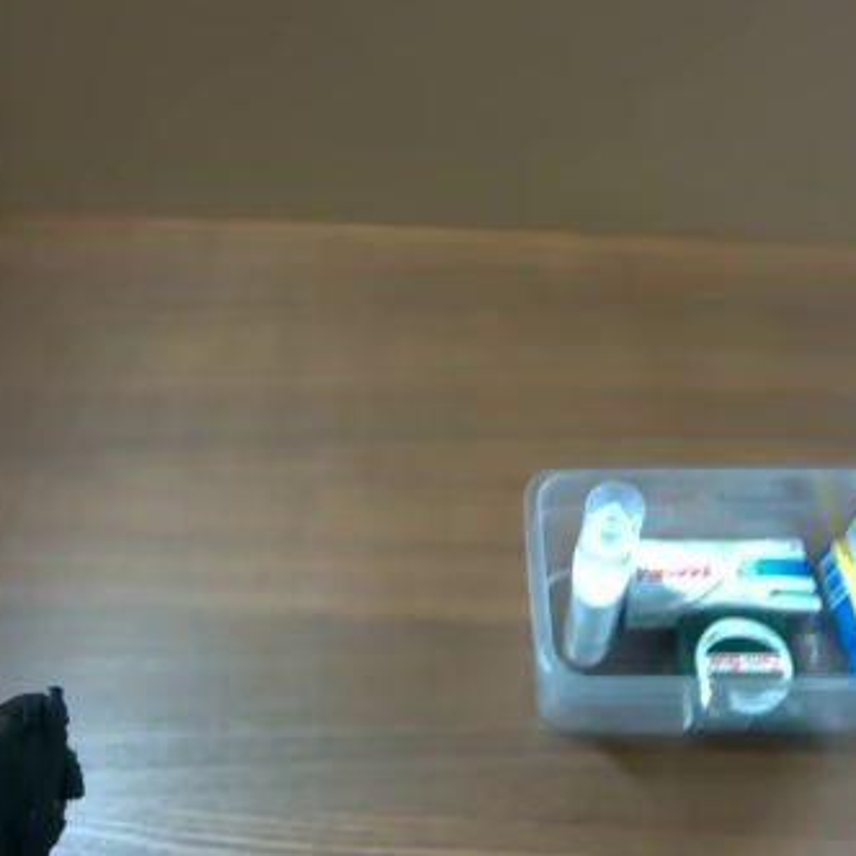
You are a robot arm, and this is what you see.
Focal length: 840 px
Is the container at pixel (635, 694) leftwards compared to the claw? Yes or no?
No.
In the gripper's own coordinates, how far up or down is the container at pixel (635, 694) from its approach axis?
Down: 258mm.
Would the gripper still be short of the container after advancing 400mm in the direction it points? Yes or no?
No.
